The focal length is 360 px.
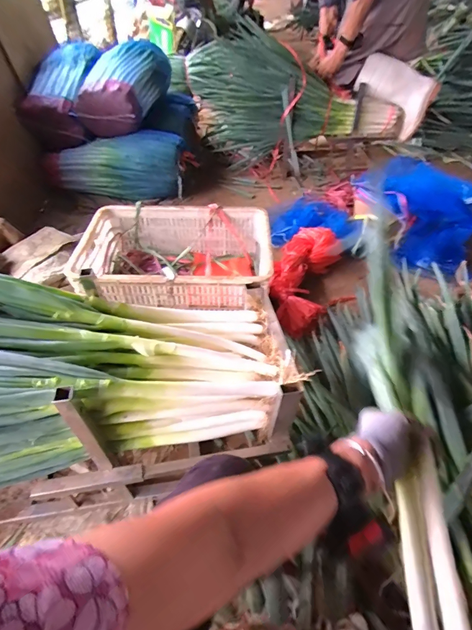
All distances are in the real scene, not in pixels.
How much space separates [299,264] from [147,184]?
78.4 centimetres

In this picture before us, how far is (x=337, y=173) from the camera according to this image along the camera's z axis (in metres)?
1.84

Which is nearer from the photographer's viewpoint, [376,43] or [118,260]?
[118,260]

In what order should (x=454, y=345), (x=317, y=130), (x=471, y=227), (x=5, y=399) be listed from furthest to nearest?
(x=317, y=130)
(x=471, y=227)
(x=454, y=345)
(x=5, y=399)

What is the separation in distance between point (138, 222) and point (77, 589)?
1.06m

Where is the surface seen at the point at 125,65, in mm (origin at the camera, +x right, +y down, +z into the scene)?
(-457, -1028, 1489)

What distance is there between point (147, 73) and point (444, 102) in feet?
5.34

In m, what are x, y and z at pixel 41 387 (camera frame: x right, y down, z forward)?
(-0.292, 0.109, 0.544)

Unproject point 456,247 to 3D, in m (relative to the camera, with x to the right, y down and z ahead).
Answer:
(0.787, -0.240, 1.289)

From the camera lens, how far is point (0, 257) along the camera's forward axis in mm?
1201

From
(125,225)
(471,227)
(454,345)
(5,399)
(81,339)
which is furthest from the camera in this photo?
(471,227)

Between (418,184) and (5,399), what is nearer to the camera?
(5,399)

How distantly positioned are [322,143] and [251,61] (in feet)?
2.18

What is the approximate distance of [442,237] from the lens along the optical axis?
4.208 ft

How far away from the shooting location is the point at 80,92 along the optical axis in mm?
1488

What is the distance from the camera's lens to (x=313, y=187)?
1.77 meters

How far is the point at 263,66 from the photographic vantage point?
1.52 m

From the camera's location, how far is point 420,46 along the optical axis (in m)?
1.60

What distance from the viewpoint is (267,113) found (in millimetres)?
1685

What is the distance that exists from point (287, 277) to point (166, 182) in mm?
740

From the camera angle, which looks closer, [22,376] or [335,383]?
[22,376]

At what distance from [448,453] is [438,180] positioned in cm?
96.9

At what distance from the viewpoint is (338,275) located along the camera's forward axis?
1.33 m
